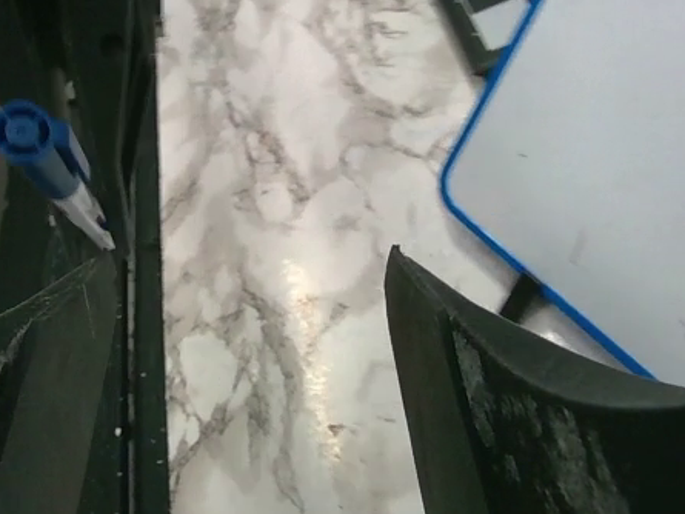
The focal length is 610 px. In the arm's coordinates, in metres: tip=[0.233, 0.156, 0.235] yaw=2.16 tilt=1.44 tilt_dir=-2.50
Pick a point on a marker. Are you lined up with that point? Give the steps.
Marker: at (39, 143)
Where the gripper would land if lowered straight down: (407, 435)
Offset right in the image ≈ -0.023 m
Offset up in the image ≈ 0.009 m
Image right, in the arm's axes = (cos(yaw), sin(yaw)) = (cos(2.16), sin(2.16)) = (-0.556, 0.831)
Image up, in the arm's axes = (-sin(yaw), cos(yaw)) = (-0.831, -0.556)
Move = offset right × image right + offset up × image up = -0.023 × (-0.556, 0.831) + 0.009 × (-0.831, -0.556) = (0.005, -0.024) m
New position = tip + move = (0.233, 0.156) + (0.005, -0.024) = (0.238, 0.132) m
Distance to move = √(0.005² + (-0.024)²) = 0.025 m
Lined up (within 0.02 m)? 0.025 ≥ 0.02, so no
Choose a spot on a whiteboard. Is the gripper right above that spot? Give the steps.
Whiteboard: at (605, 159)
Where the gripper would land if lowered straight down: (407, 435)
Offset right in the image ≈ 0.119 m
Offset up in the image ≈ 0.099 m
Image right, in the arm's axes = (cos(yaw), sin(yaw)) = (cos(2.16), sin(2.16)) = (-0.556, 0.831)
Image up, in the arm's axes = (-sin(yaw), cos(yaw)) = (-0.831, -0.556)
Move = offset right × image right + offset up × image up = 0.119 × (-0.556, 0.831) + 0.099 × (-0.831, -0.556) = (-0.148, 0.044) m
New position = tip + move = (0.233, 0.156) + (-0.148, 0.044) = (0.085, 0.200) m
Distance to move = √((-0.148)² + 0.044²) = 0.154 m
Lined up (within 0.02 m)? 0.154 ≥ 0.02, so no
